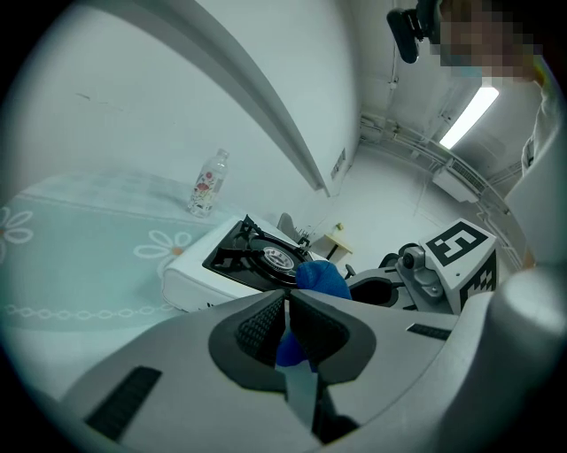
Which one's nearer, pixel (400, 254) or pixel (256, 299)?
pixel (256, 299)

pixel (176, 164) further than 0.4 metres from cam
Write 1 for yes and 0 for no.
1

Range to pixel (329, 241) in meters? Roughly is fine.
2.76

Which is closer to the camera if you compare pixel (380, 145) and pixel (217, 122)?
pixel (217, 122)

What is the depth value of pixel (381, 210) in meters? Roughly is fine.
2.42

